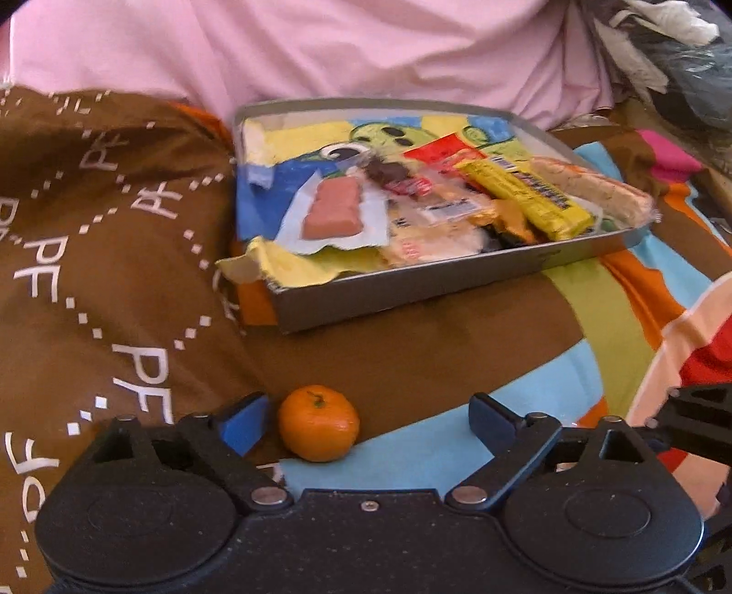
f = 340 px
Comparing the brown lettered fabric at pixel <91, 228> and the spot at pixel <257, 61>, the more distant object is the spot at pixel <257, 61>.
Straight-line distance, the mandarin at pixel <318, 422> to the tray at pixel <411, 279>: 8.0 centimeters.
Between the mandarin at pixel <318, 422> and the tray at pixel <411, 279>, the lens is nearest to the mandarin.
Looking through the camera, the spot at pixel <183, 371> is about 12.2 centimeters away.
Taking depth into account, the spot at pixel <183, 371> and the brown lettered fabric at pixel <91, 228> are 8.0 centimeters apart.
